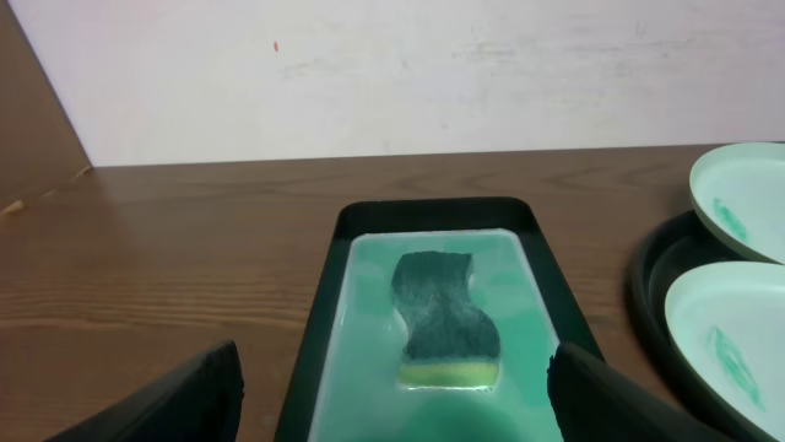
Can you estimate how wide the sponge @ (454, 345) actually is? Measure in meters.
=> Edge to edge, the sponge @ (454, 345) spans 0.068 m.
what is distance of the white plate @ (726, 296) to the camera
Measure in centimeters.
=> The white plate @ (726, 296) is at a depth of 30.9 cm.
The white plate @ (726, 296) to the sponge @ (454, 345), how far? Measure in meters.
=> Going straight from the white plate @ (726, 296) to the sponge @ (454, 345) covers 0.219 m.
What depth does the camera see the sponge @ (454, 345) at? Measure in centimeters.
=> Measured from the camera, the sponge @ (454, 345) is 29.4 cm away.
